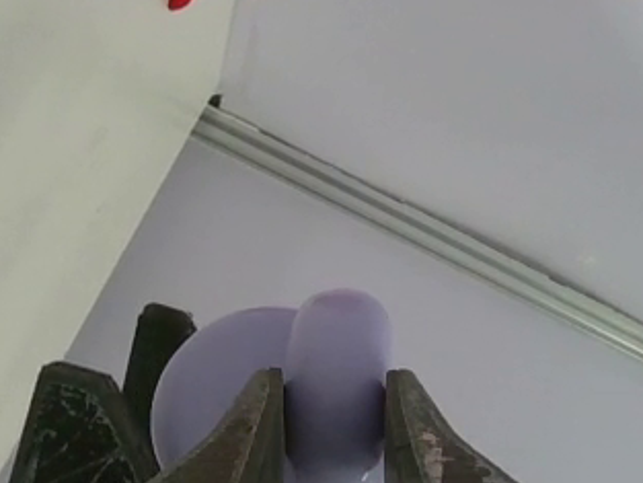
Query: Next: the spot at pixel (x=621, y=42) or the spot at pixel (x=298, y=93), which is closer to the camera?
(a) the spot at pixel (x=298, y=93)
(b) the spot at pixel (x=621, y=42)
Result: b
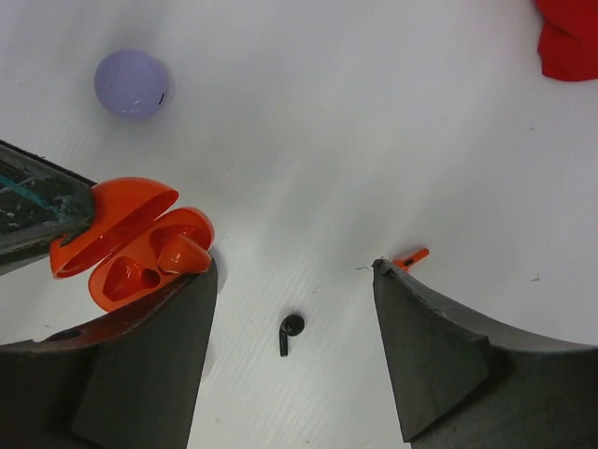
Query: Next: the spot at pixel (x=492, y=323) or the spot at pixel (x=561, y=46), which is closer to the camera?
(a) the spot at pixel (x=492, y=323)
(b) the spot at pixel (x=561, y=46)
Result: a
